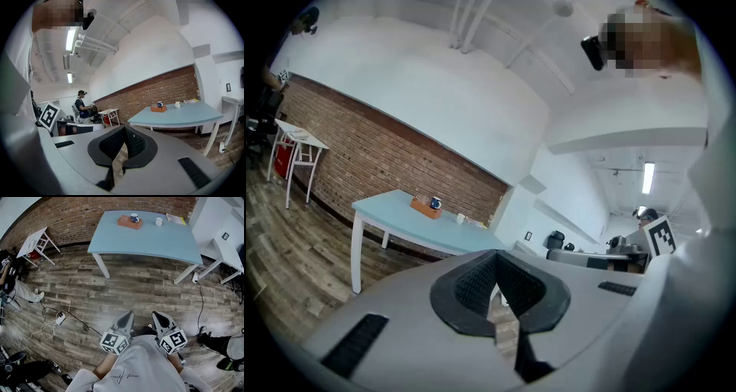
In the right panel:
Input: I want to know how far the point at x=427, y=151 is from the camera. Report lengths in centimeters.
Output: The point at x=427, y=151 sits 116.9 centimeters from the camera.
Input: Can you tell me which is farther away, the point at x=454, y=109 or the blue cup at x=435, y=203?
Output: In terms of distance to the camera, between the point at x=454, y=109 and the blue cup at x=435, y=203 the larger belongs to the point at x=454, y=109.
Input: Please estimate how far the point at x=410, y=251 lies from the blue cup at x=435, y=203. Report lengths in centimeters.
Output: The point at x=410, y=251 and the blue cup at x=435, y=203 are 91.8 centimeters apart.
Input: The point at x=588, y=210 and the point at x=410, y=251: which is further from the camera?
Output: Seen from the camera, of the point at x=588, y=210 and the point at x=410, y=251 the further one is the point at x=588, y=210.
